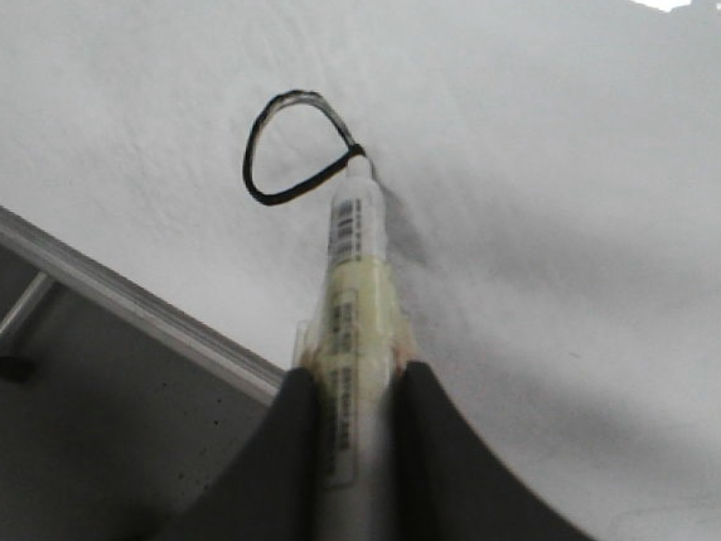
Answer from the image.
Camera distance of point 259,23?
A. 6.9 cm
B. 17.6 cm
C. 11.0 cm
B
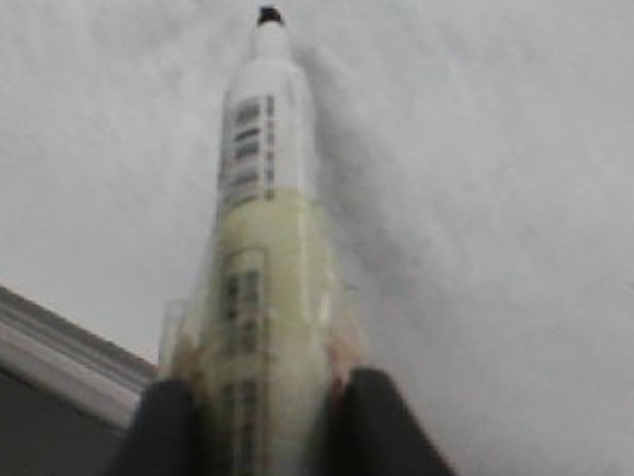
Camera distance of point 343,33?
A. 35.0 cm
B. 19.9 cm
B
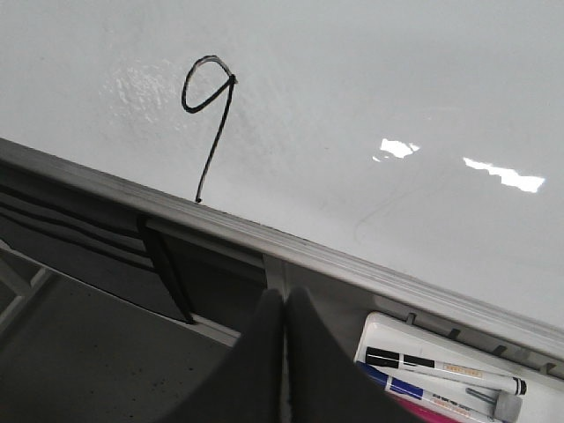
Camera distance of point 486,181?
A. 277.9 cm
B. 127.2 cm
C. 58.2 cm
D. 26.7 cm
D
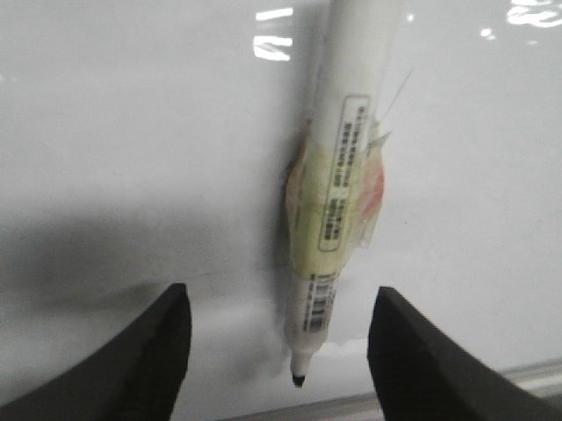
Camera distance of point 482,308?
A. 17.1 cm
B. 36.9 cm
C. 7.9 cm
A
